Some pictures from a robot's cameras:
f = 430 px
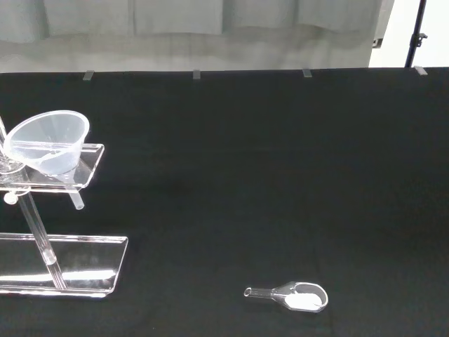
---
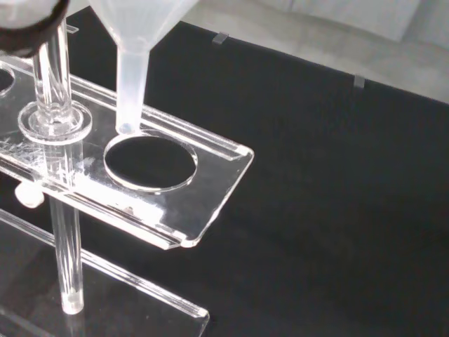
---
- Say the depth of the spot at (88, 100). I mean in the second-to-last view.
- 940 mm
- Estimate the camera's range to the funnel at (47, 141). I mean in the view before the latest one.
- 489 mm
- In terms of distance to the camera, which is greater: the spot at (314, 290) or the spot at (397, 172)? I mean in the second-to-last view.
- The spot at (397, 172)
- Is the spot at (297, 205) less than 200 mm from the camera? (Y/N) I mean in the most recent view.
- N
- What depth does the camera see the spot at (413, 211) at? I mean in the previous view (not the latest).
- 684 mm
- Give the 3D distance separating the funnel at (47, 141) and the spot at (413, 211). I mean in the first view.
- 543 mm
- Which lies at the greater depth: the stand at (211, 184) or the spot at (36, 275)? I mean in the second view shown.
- The spot at (36, 275)
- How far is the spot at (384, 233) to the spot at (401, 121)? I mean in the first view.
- 326 mm
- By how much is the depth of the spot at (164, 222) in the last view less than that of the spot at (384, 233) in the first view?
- 466 mm
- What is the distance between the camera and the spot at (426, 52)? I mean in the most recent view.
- 951 mm
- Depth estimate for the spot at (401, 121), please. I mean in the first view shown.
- 880 mm
